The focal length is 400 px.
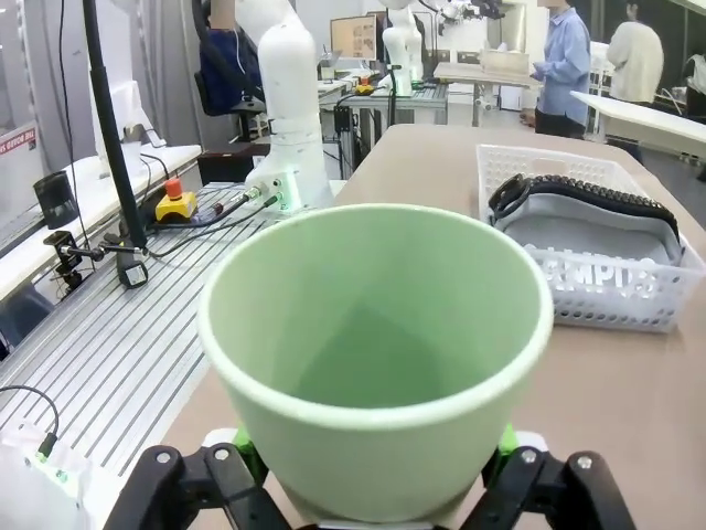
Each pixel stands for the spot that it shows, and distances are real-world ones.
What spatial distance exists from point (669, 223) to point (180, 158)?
39.17 inches

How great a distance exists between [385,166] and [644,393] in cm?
56.2

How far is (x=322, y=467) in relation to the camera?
0.246 ft

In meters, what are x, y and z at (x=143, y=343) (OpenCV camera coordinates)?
(-0.296, 0.097, 0.534)

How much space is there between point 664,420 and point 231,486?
12.01 inches

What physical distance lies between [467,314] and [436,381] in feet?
0.12

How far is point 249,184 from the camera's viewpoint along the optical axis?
2.734ft

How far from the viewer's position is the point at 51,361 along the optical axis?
1.613 feet

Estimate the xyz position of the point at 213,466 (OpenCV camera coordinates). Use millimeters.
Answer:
(-35, 50, 95)

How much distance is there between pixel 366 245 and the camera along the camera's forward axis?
12.9cm

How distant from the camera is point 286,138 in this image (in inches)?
29.77

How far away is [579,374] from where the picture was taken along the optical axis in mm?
281

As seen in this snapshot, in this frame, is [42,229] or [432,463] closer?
[432,463]

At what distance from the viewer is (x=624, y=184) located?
0.47 meters

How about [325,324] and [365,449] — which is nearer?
[365,449]

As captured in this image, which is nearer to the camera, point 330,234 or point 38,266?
point 330,234

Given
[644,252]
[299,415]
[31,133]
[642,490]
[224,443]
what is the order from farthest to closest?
[31,133]
[644,252]
[642,490]
[224,443]
[299,415]

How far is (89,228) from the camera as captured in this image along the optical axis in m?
0.67

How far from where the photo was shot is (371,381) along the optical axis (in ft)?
0.52

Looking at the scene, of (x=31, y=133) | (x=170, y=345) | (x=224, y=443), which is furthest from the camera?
(x=31, y=133)

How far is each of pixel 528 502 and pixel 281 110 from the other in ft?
2.48

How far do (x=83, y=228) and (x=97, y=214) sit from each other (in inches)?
3.31

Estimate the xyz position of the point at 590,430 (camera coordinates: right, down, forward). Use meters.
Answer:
(0.173, 0.108, 0.234)
